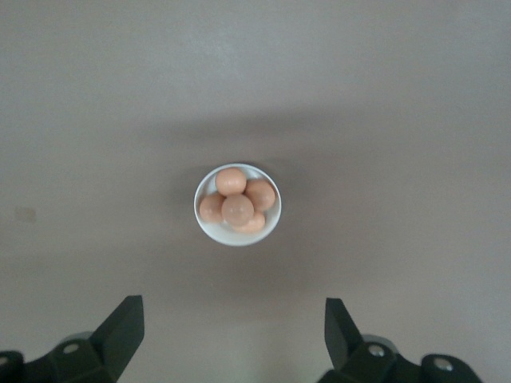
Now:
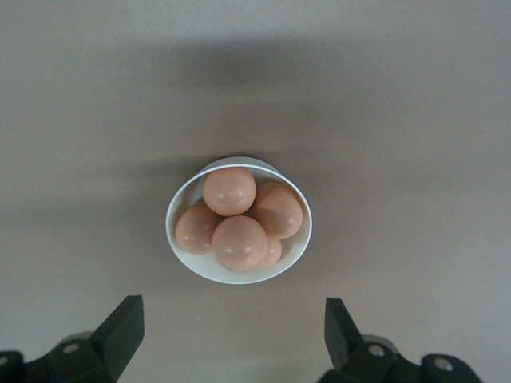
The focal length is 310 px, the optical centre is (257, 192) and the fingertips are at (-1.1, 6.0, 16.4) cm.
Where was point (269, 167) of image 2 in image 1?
[256, 169]
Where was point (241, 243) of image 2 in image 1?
[237, 205]
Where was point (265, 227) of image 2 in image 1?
[252, 201]
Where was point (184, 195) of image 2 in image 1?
[204, 187]
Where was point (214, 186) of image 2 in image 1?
[222, 178]
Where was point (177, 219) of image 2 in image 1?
[200, 201]
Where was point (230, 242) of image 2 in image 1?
[231, 205]
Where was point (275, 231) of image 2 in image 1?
[258, 204]
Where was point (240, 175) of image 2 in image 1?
[237, 171]
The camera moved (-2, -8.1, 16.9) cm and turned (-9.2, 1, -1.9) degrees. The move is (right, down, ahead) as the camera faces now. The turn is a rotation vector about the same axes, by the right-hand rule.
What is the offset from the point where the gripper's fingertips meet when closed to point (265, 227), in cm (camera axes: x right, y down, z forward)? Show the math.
In image 1: (252, 201)
Lens distortion: small
With the camera's turn undone = (252, 201) rotated by (9.2, -1, 1.9) degrees = (247, 151)
Shift in y = 151 - 227 = -76 px
Pixels from centre = 151 - 192 = -41 px
Depth = (focal length · move down - pixels from centre · move ahead) / shift = (310 · (-8.1) - (-41) · 16.9) / (-76) = (-2511 - (-692.9)) / (-76) = -1818.1 / (-76) = 23.9 cm
Right of the camera = (x - centre x) · depth / focal length = (265 - 257) · 23.9 / 310 = 0.6 cm
Down from the camera = (y - centre y) · depth / focal length = (227 - 192) · 23.9 / 310 = 2.7 cm
From the fingertips = (right, down, depth) - fingertips = (0.6, 2.7, 23.9) - (-1.1, 6.0, 16.4) = (1.7, -3.3, 7.5) cm
If I closed now, would that point be between the fingertips? no
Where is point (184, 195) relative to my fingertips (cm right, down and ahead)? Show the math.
In image 1: (204, 187)
Lens distortion: small
With the camera's turn undone = (204, 187) rotated by (9.2, -1, 1.9) degrees = (199, 135)
Shift in y = 135 - 195 = -60 px
Pixels from centre = 135 - 192 = -57 px
Depth = (focal length · move down - pixels from centre · move ahead) / shift = (310 · (-8.1) - (-57) · 16.9) / (-60) = (-2511 - (-963.3)) / (-60) = -1547.7 / (-60) = 25.8 cm
Right of the camera = (x - centre x) · depth / focal length = (184 - 257) · 25.8 / 310 = -6.1 cm
Down from the camera = (y - centre y) · depth / focal length = (195 - 192) · 25.8 / 310 = 0.2 cm
From the fingertips = (right, down, depth) - fingertips = (-6.1, 0.2, 25.8) - (-1.1, 6.0, 16.4) = (-5.0, -5.8, 9.4) cm
If I closed now, would that point be between the fingertips? no
